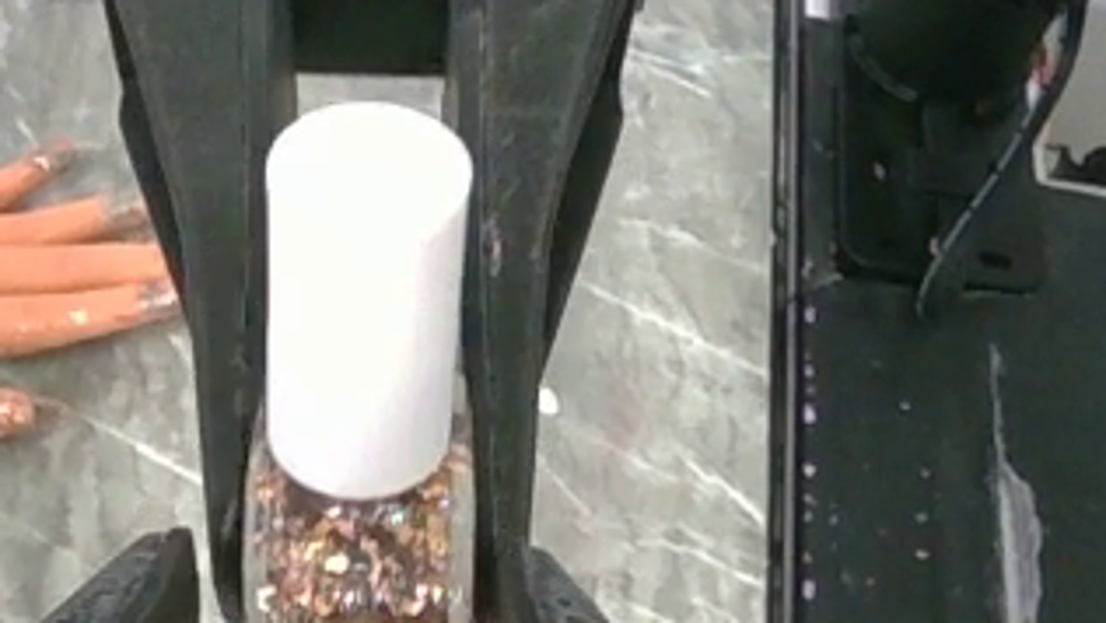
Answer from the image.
(1) Which of the bottle at <355, 456> or the white cap at <365, 159> survives longer if the picture is cropped downward from its top?
Solution: the bottle
(2) Reading the photo row by row from the top, which of the bottle at <355, 456> or the white cap at <365, 159> would you reach first?
Solution: the white cap
